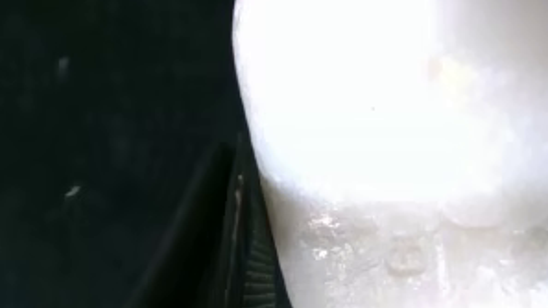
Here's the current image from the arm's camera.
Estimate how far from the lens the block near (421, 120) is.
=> It's roughly 4 in from the lens.
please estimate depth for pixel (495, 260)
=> Estimated at 4 in.
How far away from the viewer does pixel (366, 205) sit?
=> Its depth is about 4 in.
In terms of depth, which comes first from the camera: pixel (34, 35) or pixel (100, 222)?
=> Pixel (34, 35) is closer to the camera.
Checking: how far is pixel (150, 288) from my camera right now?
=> Somewhere near 4 in.
